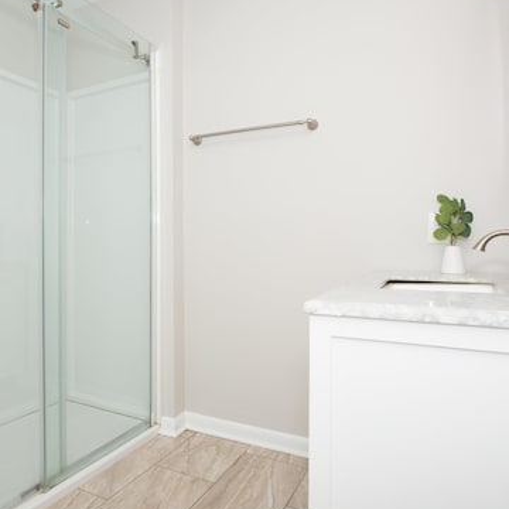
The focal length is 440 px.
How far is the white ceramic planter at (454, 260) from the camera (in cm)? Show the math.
Opposite edges: (453, 244), (453, 275)
True span ~ 10.5 cm
Span in pixels = 275 - 244 = 31 px
Depth = focal length * true span / span in pixels = 440 * 10.5 / 31 = 149.0 cm
